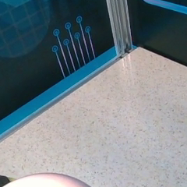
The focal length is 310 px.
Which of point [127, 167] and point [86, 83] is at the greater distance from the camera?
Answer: Point [86, 83].
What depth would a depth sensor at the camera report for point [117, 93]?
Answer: 74.6 cm.
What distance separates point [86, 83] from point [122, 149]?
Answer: 24.4 cm.
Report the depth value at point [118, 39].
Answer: 89.9 cm.
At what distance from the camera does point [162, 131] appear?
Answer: 63.1 cm.
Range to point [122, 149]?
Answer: 61.5 cm.
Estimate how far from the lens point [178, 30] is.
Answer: 73.9 cm.
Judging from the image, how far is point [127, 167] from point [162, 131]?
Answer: 11.1 cm.
